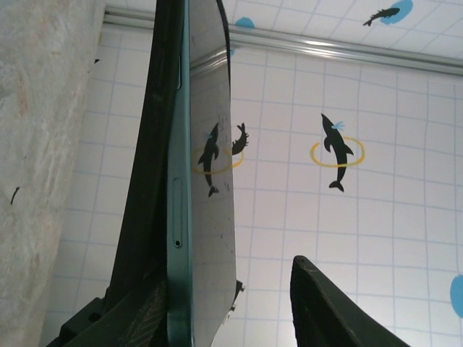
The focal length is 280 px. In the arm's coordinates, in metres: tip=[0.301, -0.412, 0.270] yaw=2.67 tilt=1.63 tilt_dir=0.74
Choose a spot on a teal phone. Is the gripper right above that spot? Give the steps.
Teal phone: pixel (206, 217)
Going straight down, the gripper lands at: (197, 270)
Error right in the picture ≈ 0.004 m
Error up in the picture ≈ -0.018 m (measured in the arm's xy plane; from this camera angle, the point appears above the landing spot)
Picture right, in the arm's axes = (cos(yaw), sin(yaw)) = (cos(2.67), sin(2.67)) = (-0.891, 0.454)
Picture up, in the arm's axes = (-sin(yaw), cos(yaw)) = (-0.454, -0.891)
Move = error right × picture right + error up × picture up = 0.004 × (-0.891, 0.454) + (-0.018) × (-0.454, -0.891) = (0.005, 0.018) m
Target = tip + move = (0.301, -0.412) + (0.005, 0.018) = (0.306, -0.394) m
Distance to move = √(0.005² + 0.018²) = 0.019 m
Lined up (within 0.02 m)? 0.019 < 0.02, so yes
